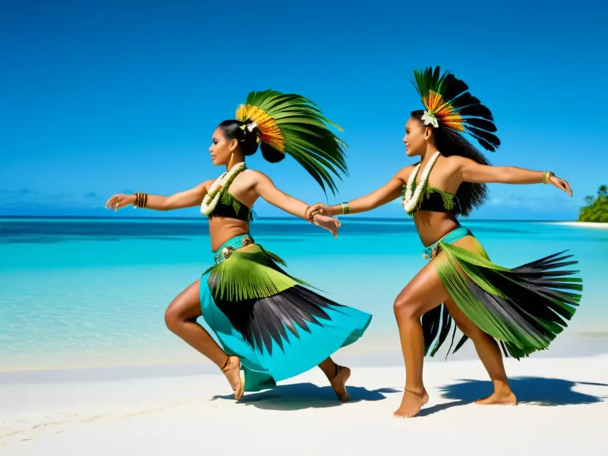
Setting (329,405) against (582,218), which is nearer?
(329,405)

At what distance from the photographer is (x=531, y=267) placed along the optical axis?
12.0 ft

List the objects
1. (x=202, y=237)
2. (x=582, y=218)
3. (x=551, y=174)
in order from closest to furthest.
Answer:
(x=551, y=174), (x=202, y=237), (x=582, y=218)

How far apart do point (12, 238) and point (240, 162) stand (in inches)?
1102

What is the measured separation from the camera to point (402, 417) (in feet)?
11.3

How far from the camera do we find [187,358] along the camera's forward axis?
5.60 m

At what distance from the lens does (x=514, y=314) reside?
3.50m

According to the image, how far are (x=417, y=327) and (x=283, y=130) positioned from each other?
1529 mm

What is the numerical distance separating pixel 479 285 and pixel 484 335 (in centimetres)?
44

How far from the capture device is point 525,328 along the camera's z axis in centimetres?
347

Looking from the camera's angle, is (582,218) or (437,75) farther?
(582,218)

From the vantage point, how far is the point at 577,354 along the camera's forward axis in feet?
18.0

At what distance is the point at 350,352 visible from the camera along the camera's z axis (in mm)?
5840

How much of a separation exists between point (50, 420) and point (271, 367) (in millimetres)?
1258

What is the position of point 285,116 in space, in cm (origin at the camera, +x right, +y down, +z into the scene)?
(-12, -72, 411)

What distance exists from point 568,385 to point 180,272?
9771 millimetres

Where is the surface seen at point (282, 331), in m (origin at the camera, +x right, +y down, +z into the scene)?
(-0.12, 0.59, 3.62)

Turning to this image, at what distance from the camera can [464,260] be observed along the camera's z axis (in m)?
3.51

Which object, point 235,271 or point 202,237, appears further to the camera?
point 202,237

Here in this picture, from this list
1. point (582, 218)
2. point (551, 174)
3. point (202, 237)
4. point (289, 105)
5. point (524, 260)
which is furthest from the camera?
point (582, 218)

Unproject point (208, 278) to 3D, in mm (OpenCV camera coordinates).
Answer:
(-562, 296, 3771)

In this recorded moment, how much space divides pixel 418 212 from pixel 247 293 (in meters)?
1.10

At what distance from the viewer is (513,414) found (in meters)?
3.49
